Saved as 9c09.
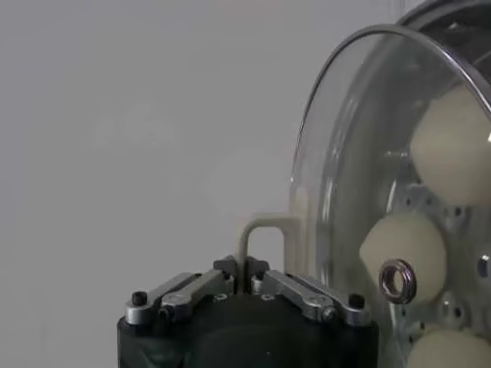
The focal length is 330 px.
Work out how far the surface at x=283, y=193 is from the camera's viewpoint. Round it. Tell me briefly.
Somewhere near 57 centimeters.

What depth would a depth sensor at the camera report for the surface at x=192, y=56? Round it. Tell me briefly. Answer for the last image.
Somewhere near 55 centimeters.

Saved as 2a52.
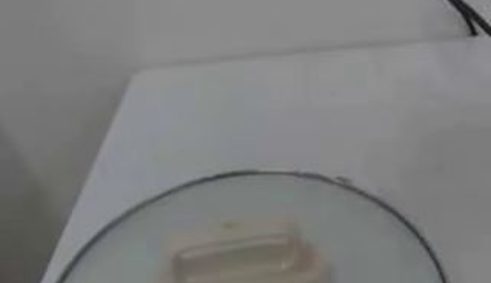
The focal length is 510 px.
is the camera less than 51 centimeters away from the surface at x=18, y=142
no

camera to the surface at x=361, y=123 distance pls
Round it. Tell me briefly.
It's 52 centimeters away.

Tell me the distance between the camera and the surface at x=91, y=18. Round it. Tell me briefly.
It's roughly 64 centimeters from the lens.

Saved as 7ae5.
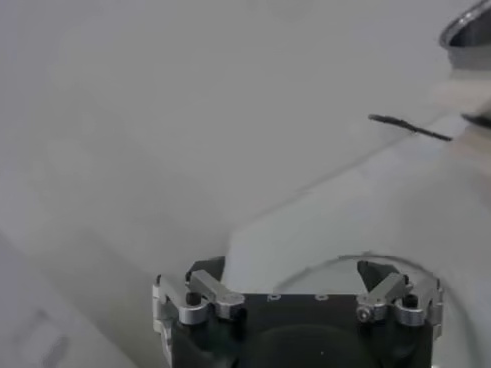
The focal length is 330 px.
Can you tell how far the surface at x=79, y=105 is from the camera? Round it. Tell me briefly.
Estimated at 64 centimeters.

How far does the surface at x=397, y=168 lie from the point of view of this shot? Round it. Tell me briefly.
It's about 58 centimeters away.

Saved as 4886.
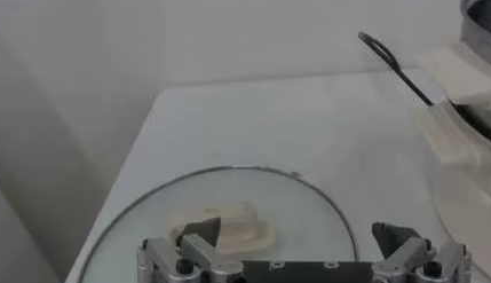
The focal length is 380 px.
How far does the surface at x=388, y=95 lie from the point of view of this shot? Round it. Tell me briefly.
I'd say 62 centimeters.

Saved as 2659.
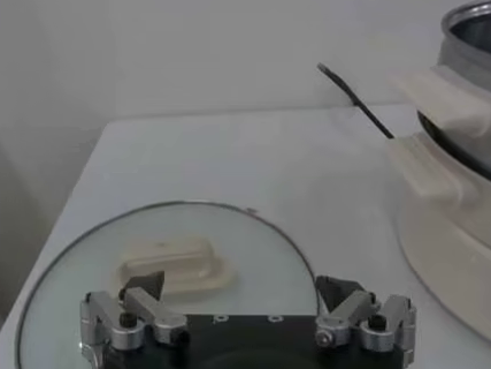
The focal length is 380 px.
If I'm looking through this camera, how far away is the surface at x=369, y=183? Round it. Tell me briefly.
That's 52 centimeters.

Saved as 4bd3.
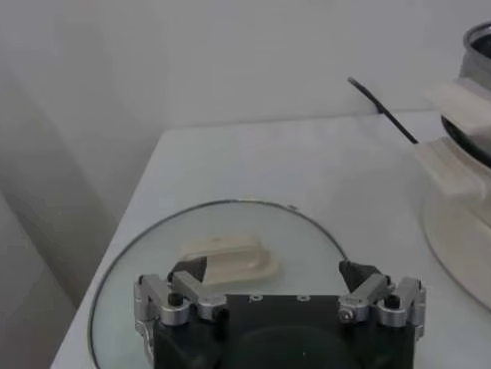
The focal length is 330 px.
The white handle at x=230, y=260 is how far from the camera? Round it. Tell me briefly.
I'd estimate 32 centimeters.

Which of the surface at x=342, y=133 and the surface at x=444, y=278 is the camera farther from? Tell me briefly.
I think the surface at x=342, y=133.

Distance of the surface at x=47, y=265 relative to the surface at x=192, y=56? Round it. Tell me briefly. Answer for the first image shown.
About 44 centimeters.

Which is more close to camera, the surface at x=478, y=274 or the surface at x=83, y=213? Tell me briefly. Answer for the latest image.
Looks like the surface at x=478, y=274.

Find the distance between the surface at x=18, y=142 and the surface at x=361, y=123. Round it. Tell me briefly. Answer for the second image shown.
Close to 49 centimeters.

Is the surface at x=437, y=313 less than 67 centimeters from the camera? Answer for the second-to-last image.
yes

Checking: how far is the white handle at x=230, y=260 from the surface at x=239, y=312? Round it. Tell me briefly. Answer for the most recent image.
About 17 centimeters, straight-line.

